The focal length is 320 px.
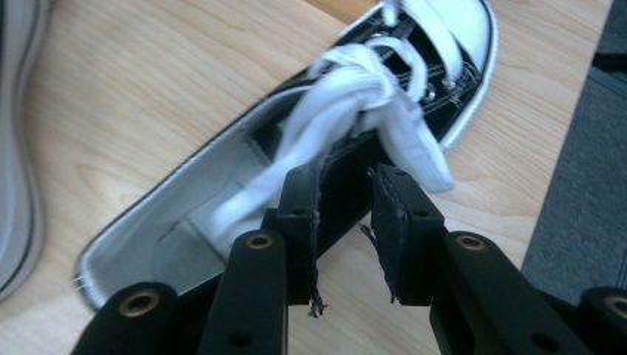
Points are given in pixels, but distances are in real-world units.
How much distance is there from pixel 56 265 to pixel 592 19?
0.408 meters

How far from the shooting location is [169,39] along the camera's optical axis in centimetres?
20.9

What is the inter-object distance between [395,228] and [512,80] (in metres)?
0.211

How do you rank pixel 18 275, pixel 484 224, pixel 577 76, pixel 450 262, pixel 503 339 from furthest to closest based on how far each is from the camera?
1. pixel 577 76
2. pixel 484 224
3. pixel 18 275
4. pixel 450 262
5. pixel 503 339

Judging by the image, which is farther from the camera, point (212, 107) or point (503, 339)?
point (212, 107)

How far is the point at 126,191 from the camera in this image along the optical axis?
176mm

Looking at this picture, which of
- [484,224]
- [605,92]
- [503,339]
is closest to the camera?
[503,339]

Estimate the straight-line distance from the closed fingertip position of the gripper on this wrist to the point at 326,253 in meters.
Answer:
0.076

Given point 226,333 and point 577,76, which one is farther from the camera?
point 577,76

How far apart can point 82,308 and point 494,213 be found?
0.767ft

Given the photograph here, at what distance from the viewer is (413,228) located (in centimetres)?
7.5

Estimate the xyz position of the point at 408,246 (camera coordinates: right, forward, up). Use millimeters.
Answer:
(23, 76, -16)

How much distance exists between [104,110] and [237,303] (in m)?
0.185

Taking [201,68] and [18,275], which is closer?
[18,275]

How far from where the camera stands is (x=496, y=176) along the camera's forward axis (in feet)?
0.674

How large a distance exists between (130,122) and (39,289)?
0.319 feet

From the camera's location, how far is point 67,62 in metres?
0.195

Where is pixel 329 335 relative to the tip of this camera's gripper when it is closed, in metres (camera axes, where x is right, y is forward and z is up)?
(0.000, 0.055, -0.076)

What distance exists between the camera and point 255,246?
70 millimetres

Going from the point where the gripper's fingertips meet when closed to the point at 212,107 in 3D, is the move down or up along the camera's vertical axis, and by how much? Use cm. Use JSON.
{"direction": "up", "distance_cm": 5.0}

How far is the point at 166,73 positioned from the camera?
0.659ft

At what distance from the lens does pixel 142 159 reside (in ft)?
0.600

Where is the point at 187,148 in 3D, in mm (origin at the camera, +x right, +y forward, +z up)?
(-74, 188, 17)

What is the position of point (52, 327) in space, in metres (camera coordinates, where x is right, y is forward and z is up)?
(-0.125, 0.154, -0.073)

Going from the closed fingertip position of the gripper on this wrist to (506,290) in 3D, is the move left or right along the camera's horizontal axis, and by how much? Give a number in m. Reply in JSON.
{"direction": "right", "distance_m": 0.025}

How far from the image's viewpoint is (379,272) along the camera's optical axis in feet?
0.588

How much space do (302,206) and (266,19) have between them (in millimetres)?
185
